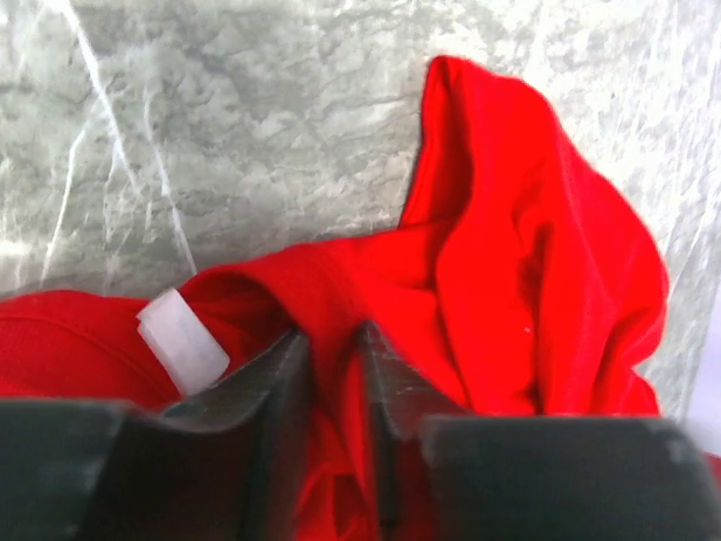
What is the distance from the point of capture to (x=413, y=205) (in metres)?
0.17

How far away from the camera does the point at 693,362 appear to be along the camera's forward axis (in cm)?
48.6

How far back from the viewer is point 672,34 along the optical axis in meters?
0.28

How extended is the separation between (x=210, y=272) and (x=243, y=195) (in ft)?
0.09

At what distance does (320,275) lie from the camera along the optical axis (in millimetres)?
139

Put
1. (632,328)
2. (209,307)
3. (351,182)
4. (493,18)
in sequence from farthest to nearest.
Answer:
1. (632,328)
2. (493,18)
3. (351,182)
4. (209,307)

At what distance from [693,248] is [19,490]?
18.98 inches

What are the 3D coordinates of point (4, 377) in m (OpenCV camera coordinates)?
(-0.076, 0.023, 0.095)

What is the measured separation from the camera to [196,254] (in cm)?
13.4

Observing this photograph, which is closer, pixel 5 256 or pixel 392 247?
pixel 5 256

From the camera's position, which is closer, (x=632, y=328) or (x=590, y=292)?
(x=590, y=292)

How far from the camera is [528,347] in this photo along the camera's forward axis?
0.20 metres

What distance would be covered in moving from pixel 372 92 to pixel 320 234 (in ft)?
0.17

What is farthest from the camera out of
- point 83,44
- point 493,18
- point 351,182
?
point 493,18

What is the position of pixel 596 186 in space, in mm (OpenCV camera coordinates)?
(115, -41, 223)

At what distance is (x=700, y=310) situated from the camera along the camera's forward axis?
0.46m

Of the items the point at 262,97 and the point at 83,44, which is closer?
the point at 83,44

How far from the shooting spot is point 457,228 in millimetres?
165

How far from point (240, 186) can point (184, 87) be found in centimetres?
3.1

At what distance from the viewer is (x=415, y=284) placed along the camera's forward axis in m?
0.17

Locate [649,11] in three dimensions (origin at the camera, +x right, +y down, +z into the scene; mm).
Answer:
(161, -145, 256)

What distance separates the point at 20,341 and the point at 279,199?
78 mm

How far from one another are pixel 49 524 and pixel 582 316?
190 millimetres
